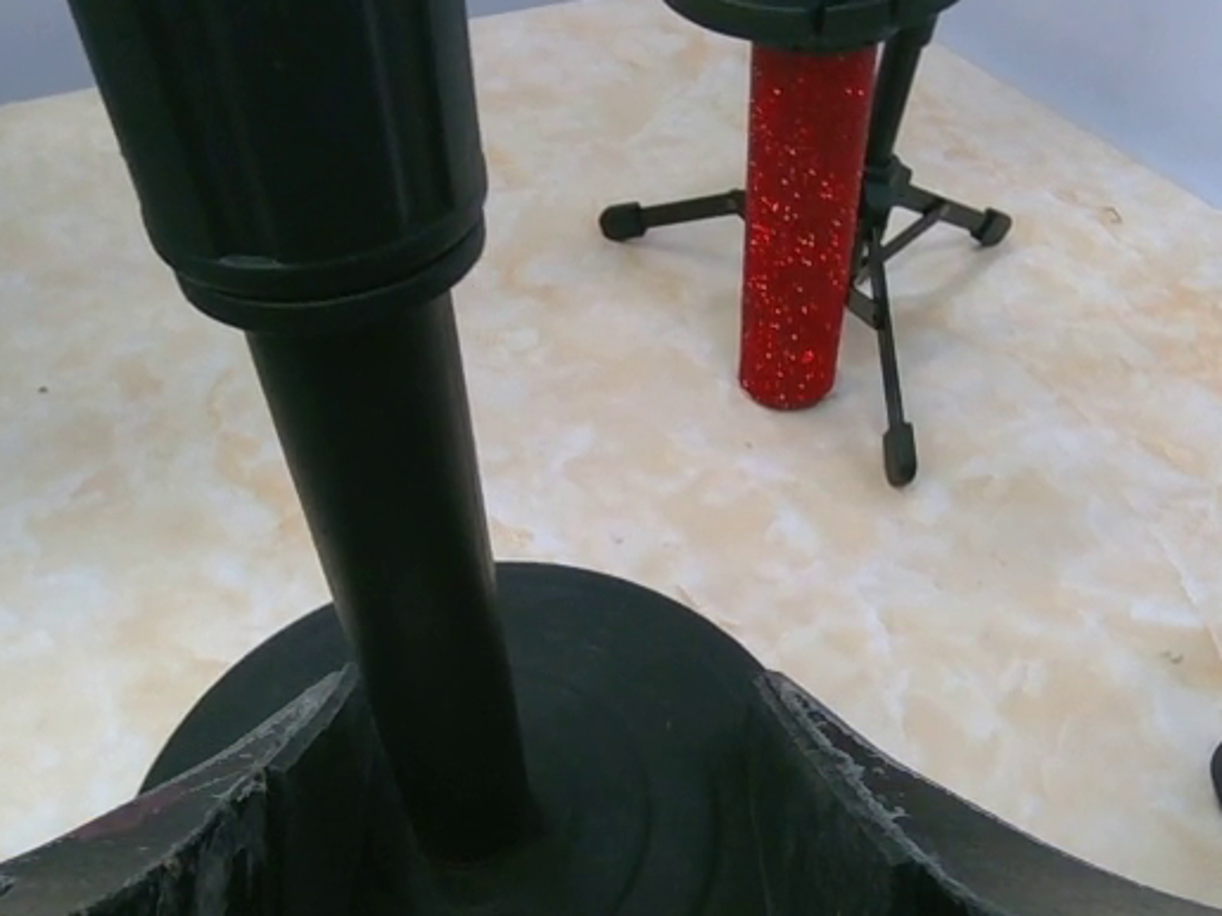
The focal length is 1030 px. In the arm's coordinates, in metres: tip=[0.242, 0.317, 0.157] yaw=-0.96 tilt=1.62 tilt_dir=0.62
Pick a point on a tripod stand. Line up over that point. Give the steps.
Tripod stand: pixel (890, 193)
Spot straight below the gripper: (557, 716)
Error right in the picture ≈ 0.128 m
Error up in the picture ≈ 0.295 m
Picture right, in the arm's axes = (cos(yaw), sin(yaw)) = (cos(-0.96), sin(-0.96)) = (0.574, -0.819)
Picture up, in the arm's axes = (-sin(yaw), cos(yaw)) = (0.819, 0.574)
Move = error right × picture right + error up × picture up = 0.128 × (0.574, -0.819) + 0.295 × (0.819, 0.574) = (0.315, 0.064) m
Goal = tip + move = (0.242, 0.317) + (0.315, 0.064) = (0.557, 0.381) m
Distance to move = √(0.315² + 0.064²) = 0.321 m
Lined up before moving (within 0.02 m)? 0.321 ≥ 0.02, so no
